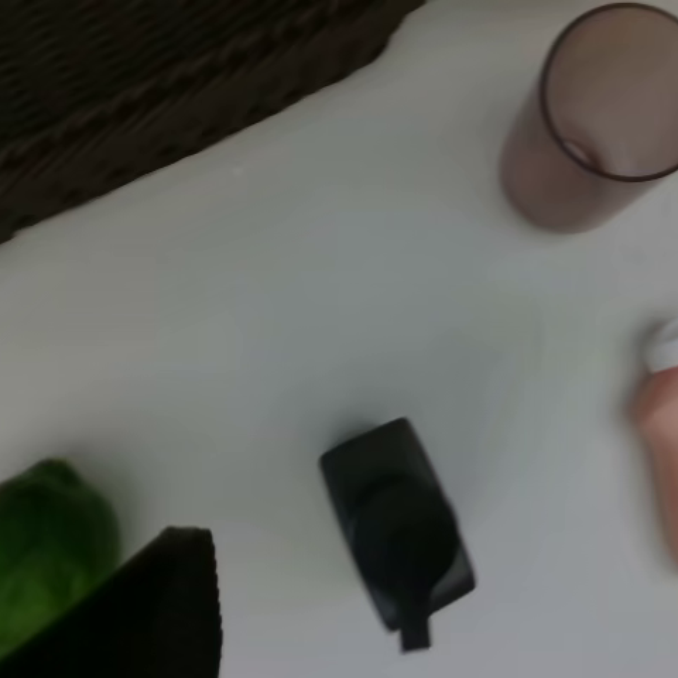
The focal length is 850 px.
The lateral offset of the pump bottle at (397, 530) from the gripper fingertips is 0.5 in to the left.
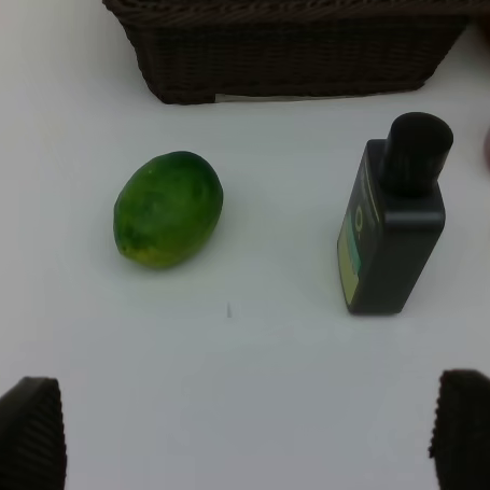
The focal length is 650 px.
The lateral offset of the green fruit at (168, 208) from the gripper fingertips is 1.5 in to the left.
